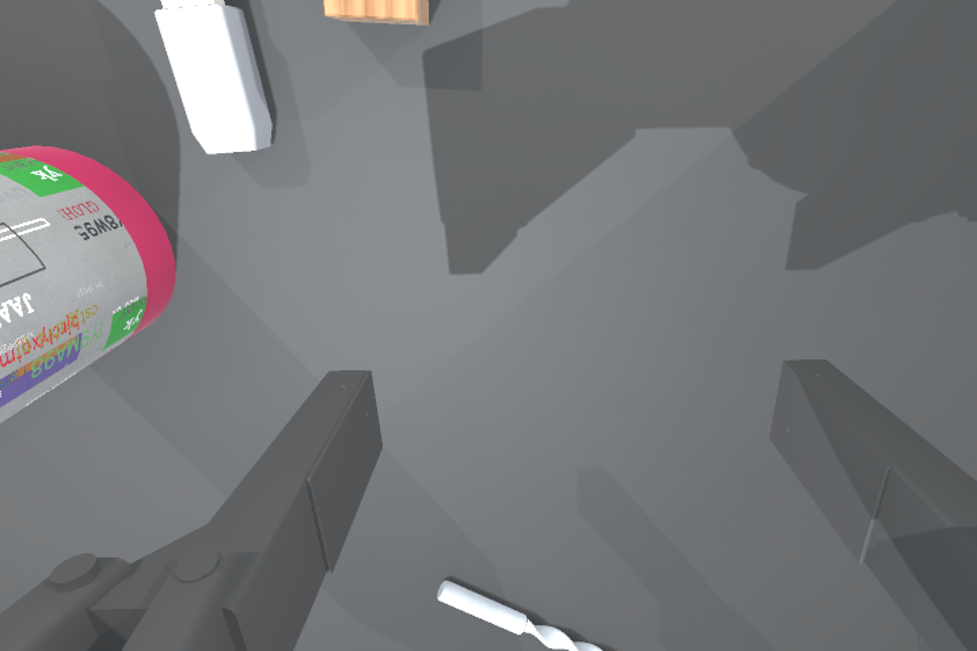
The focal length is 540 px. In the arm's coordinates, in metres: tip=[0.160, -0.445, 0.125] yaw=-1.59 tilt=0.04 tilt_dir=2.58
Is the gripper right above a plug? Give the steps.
Plug: pixel (216, 75)
Spot straight below the gripper: (562, 292)
Error right in the image ≈ -0.094 m
Error up in the image ≈ 0.069 m
Image right, in the arm's axes = (cos(yaw), sin(yaw)) = (cos(-1.59), sin(-1.59)) = (-0.019, -1.000)
Image up, in the arm's axes = (-sin(yaw), cos(yaw)) = (1.000, -0.019)
Move = error right * image right + error up * image up = -0.094 * (-0.019, -1.000) + 0.069 * (1.000, -0.019) = (0.071, 0.093) m
Goal = tip + move = (0.160, -0.445) + (0.071, 0.093) = (0.231, -0.352) m
Distance to move = sqrt(0.071^2 + 0.093^2) = 0.117 m
Lined up (within 0.02 m)? 0.117 >= 0.02, so no
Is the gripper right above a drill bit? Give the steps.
Drill bit: pixel (506, 617)
Spot straight below the gripper: (562, 292)
Error right in the image ≈ -0.024 m
Error up in the image ≈ -0.153 m
Image right, in the arm's axes = (cos(yaw), sin(yaw)) = (cos(-1.59), sin(-1.59)) = (-0.019, -1.000)
Image up, in the arm's axes = (-sin(yaw), cos(yaw)) = (1.000, -0.019)
Move = error right * image right + error up * image up = -0.024 * (-0.019, -1.000) + (-0.153) * (1.000, -0.019) = (-0.153, 0.027) m
Goal = tip + move = (0.160, -0.445) + (-0.153, 0.027) = (0.007, -0.418) m
Distance to move = sqrt((-0.153)^2 + 0.027^2) = 0.155 m
Lined up (within 0.02 m)? 0.155 >= 0.02, so no
